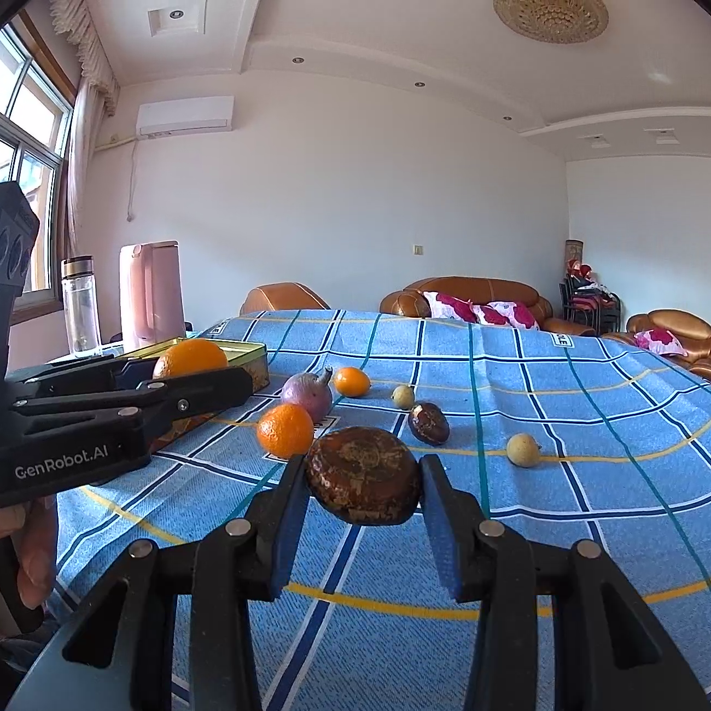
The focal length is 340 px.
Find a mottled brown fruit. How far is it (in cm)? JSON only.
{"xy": [362, 472], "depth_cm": 10.2}
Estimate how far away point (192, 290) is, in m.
2.323
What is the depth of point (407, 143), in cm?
259.7
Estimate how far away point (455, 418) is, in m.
0.330
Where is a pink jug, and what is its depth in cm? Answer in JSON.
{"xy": [152, 314], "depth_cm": 50.8}
